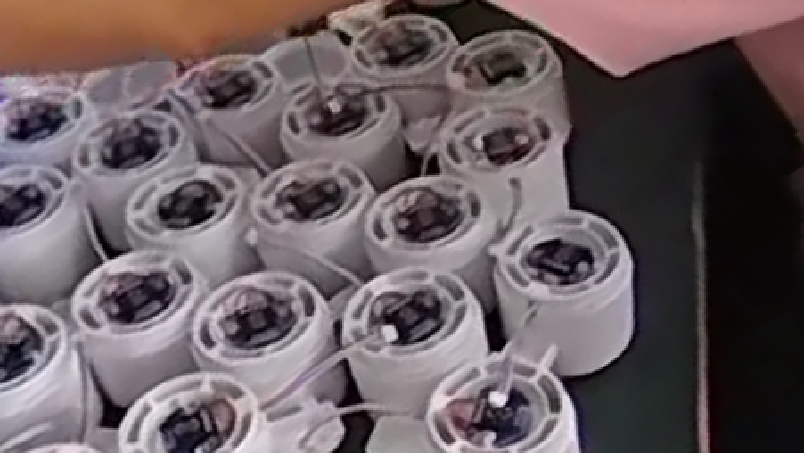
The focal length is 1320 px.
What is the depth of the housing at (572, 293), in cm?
58.4
